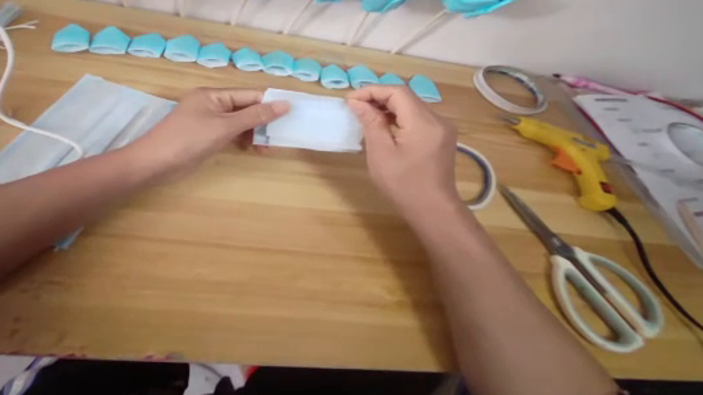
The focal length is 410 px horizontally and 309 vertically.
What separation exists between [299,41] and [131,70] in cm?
20.0

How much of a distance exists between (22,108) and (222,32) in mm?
224

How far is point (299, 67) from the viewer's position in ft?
1.310

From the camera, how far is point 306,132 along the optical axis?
1.027 feet

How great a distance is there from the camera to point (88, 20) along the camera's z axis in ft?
1.057

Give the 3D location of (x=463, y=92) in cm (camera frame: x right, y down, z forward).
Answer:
(13.5, -16.3, 50.0)

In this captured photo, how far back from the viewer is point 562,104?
1.787 feet

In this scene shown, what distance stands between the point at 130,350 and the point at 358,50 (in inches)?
16.62

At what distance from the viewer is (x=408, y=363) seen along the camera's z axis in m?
0.348

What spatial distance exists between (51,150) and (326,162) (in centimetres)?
22.8

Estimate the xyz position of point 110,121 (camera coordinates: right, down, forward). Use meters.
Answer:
(-0.198, -0.076, 0.307)

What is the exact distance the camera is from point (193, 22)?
1.251 ft

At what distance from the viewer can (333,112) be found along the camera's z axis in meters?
0.309

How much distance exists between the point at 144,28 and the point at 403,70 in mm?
297

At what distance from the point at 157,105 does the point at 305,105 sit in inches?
5.44

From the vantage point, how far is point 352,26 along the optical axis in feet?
1.389

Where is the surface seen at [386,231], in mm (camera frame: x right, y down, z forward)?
(26, 33, 377)

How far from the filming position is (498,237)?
0.437 metres
